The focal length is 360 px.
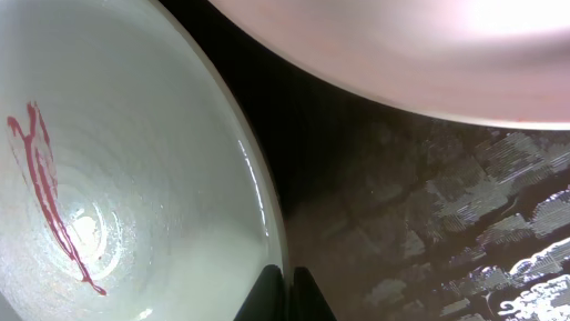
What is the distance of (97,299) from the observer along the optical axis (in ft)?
0.50

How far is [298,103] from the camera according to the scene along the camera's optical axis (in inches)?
4.12

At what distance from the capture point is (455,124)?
0.09 meters

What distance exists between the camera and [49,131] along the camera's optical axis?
0.13 m

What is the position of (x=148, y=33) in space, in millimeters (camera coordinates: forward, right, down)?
(110, -42, -39)

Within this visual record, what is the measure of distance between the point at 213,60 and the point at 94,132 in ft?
0.17

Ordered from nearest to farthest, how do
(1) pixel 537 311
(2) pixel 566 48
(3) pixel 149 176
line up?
(2) pixel 566 48 < (1) pixel 537 311 < (3) pixel 149 176

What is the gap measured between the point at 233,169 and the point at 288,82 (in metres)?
0.03

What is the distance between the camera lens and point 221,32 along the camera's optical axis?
0.349ft

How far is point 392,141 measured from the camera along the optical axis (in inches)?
3.90

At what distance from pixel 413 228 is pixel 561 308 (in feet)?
0.14

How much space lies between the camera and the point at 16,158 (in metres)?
0.14

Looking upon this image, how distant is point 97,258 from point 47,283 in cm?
3.4

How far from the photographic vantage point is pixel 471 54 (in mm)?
80

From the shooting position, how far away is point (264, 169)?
114mm

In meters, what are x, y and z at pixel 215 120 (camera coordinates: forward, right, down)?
(0.111, -0.021, -0.012)

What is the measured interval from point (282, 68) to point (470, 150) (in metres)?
0.06

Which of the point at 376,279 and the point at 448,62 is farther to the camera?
the point at 376,279

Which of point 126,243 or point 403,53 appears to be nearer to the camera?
point 403,53

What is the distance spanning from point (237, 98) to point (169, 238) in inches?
2.29

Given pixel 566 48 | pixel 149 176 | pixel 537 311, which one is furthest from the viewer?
pixel 149 176

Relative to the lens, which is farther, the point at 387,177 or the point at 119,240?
the point at 119,240

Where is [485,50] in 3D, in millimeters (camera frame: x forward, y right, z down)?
(79, 45, -24)
